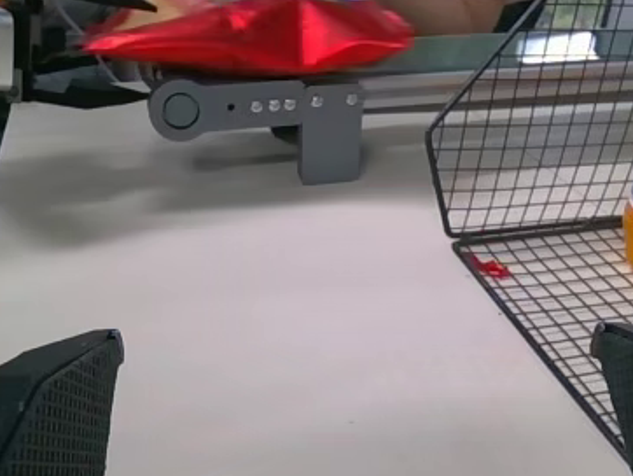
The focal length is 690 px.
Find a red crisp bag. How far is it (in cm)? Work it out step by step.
Position in the image: (219, 25)
Edges: (115, 14), (408, 44)
Apparent size = sqrt((408 - 115)^2 + (44 - 14)^2) = 295 px
True size ≈ 19.4 cm
Depth = focal length * true size / apparent size = 690 * 19.4 / 295 = 45.4 cm
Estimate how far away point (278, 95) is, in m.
0.454
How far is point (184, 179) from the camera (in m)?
0.511
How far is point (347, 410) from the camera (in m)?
0.303
